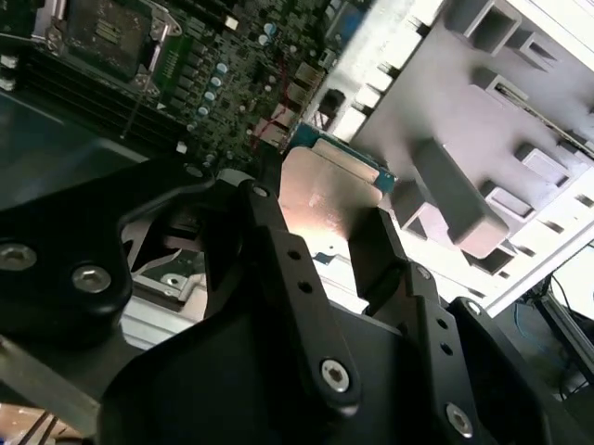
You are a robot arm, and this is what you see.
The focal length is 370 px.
1. Depth comparison between the spot at (96, 390) and the spot at (153, 156): which is farther?
The spot at (153, 156).
2. Depth difference? the spot at (568, 402) vs. the spot at (122, 173).
68.7in.
3. Is it more than 1in from the camera to the spot at (306, 311)?
Yes.
4. Estimate the distance from the camera to the spot at (239, 81).
12.2in.
5. For this image, is the spot at (117, 19) less than 25in away from the camera?
Yes.
